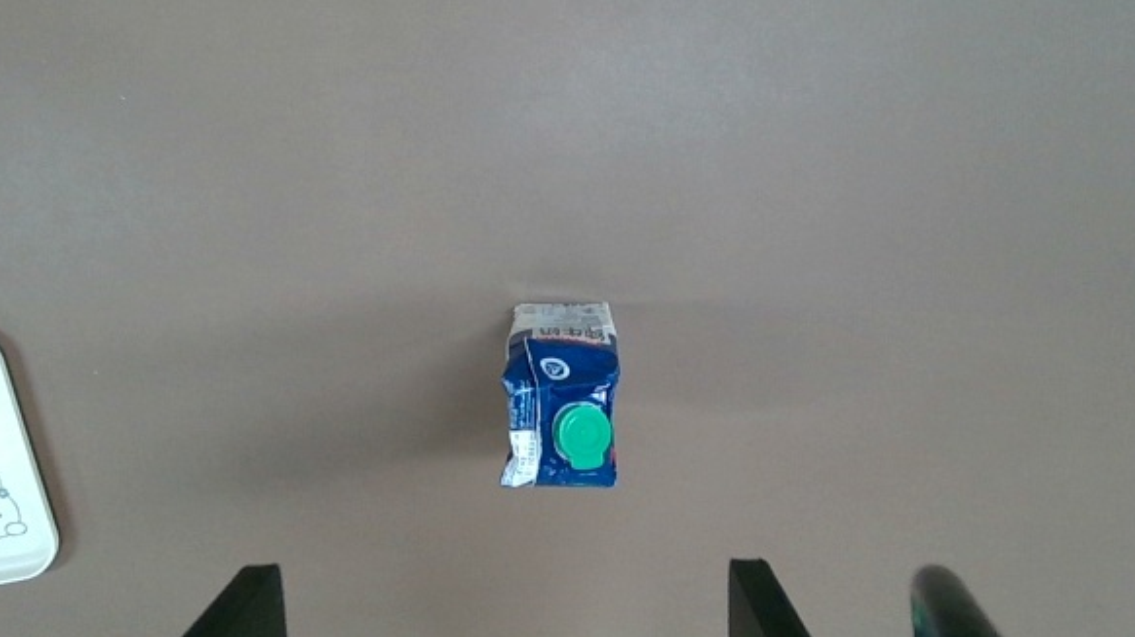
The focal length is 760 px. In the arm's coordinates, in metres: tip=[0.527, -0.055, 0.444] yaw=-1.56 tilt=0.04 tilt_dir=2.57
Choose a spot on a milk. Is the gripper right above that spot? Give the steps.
Milk: pixel (562, 423)
Spot straight below the gripper: (550, 289)
Gap right in the image ~ 0.010 m
Gap up in the image ~ -0.047 m
Image right, in the arm's axes = (cos(yaw), sin(yaw)) = (cos(-1.56), sin(-1.56)) = (0.011, -1.000)
Image up, in the arm's axes = (-sin(yaw), cos(yaw)) = (1.000, 0.011)
Move = gap right * image right + gap up * image up = 0.010 * (0.011, -1.000) + (-0.047) * (1.000, 0.011) = (-0.047, -0.011) m
New position = tip + move = (0.527, -0.055) + (-0.047, -0.011) = (0.480, -0.066) m
Length of the move = sqrt((-0.047)**2 + (-0.011)**2) = 0.048 m
Lined up (within 0.02 m)? 0.048 >= 0.02, so no
